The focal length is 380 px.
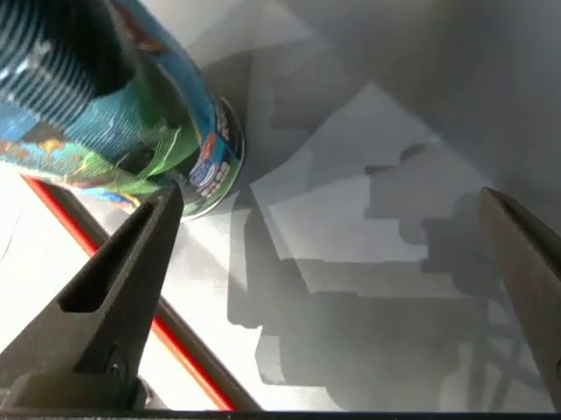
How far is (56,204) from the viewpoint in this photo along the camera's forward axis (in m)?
0.196

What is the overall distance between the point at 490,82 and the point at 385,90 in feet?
0.181

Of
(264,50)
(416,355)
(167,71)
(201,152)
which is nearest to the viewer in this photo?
(167,71)

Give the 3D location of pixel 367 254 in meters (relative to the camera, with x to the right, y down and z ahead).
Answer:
(0.042, 0.021, 0.179)

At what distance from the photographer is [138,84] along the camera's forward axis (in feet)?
0.300

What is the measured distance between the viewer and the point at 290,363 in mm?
171

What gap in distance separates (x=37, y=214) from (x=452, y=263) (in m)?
0.207

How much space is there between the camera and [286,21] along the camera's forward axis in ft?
0.696

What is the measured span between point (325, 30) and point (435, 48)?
2.38 inches

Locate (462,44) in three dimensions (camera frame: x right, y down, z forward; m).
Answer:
(0.098, -0.089, 0.199)

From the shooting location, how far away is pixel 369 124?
19.4 centimetres

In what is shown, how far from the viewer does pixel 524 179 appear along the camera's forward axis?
18.0cm

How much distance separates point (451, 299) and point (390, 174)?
66 millimetres

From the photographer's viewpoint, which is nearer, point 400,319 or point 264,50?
point 400,319

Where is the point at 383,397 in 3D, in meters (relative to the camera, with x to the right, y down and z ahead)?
(0.046, 0.083, 0.164)

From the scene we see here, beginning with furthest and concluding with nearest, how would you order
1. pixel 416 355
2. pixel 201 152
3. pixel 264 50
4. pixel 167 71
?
pixel 264 50 > pixel 416 355 > pixel 201 152 > pixel 167 71

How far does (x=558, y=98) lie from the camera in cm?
18.6

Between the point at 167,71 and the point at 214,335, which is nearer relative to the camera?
the point at 167,71

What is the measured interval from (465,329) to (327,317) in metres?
0.063

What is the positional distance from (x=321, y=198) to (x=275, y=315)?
6.0 cm

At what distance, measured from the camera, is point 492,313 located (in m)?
0.168

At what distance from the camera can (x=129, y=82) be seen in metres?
0.088

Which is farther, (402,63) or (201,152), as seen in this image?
(402,63)
